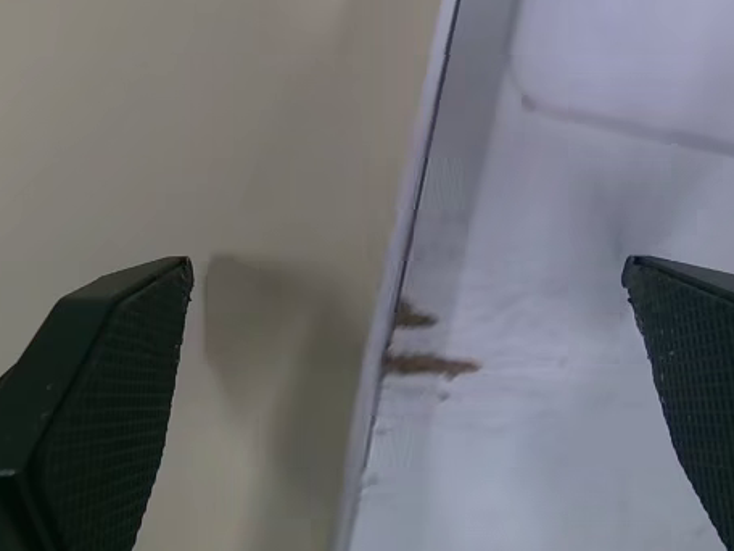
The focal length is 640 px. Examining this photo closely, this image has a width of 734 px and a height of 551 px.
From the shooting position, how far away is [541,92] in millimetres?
110

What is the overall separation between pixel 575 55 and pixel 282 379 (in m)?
0.076

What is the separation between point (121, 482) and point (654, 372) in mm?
75

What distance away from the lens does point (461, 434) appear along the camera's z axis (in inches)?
4.28

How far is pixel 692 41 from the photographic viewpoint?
112 millimetres

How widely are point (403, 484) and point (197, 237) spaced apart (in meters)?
0.054

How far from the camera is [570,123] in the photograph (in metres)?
0.110

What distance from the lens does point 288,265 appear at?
0.106 meters

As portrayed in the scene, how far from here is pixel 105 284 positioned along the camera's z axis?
80 mm

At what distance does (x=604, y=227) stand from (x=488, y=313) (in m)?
0.025

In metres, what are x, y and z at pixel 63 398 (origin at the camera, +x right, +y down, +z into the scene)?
(-0.029, 0.012, 0.061)

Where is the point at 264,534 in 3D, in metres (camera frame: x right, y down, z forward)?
(-0.017, 0.042, 0.105)

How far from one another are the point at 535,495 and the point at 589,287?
1.43 inches

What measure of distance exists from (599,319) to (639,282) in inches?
0.45

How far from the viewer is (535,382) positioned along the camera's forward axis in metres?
0.109

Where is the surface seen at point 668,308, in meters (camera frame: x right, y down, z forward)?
(0.043, 0.005, 0.092)

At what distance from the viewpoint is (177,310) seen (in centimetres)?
9.3

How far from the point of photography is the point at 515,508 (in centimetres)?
10.9
